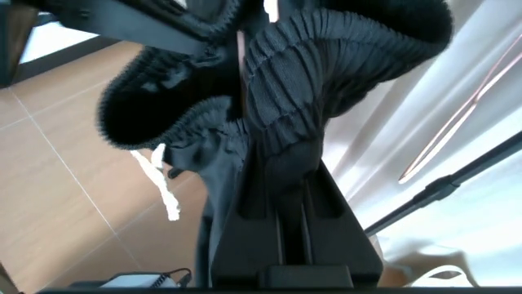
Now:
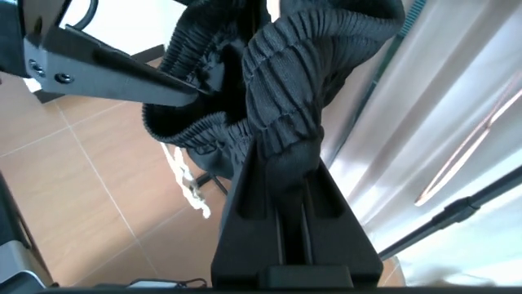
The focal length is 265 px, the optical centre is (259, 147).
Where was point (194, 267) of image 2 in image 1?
[176, 257]
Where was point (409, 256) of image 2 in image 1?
[388, 232]
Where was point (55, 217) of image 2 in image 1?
[21, 215]
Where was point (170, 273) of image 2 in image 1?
[153, 264]
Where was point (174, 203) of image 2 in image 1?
[152, 193]
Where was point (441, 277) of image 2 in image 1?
[416, 249]
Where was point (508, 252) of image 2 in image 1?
[478, 223]
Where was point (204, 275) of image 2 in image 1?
[188, 265]
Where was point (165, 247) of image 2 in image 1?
[146, 238]
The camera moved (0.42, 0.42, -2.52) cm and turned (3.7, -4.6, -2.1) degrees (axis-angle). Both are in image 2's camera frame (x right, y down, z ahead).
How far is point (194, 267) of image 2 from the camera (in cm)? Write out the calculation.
In image 1: (176, 257)
Lens distortion: small
With the camera's turn undone = (176, 257) rotated by (-3.7, 4.6, 2.1) degrees = (193, 272)
Parallax in y = 272 - 267 = 5 px, too small to triangulate
Estimated depth ≈ 102.6 cm
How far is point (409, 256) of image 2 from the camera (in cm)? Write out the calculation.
In image 1: (388, 232)
Lens distortion: small
With the camera's turn undone = (388, 232) rotated by (-3.7, 4.6, 2.1) degrees = (415, 261)
Parallax in x = 415 - 409 = 6 px, too small to triangulate
Estimated depth ≈ 103.2 cm
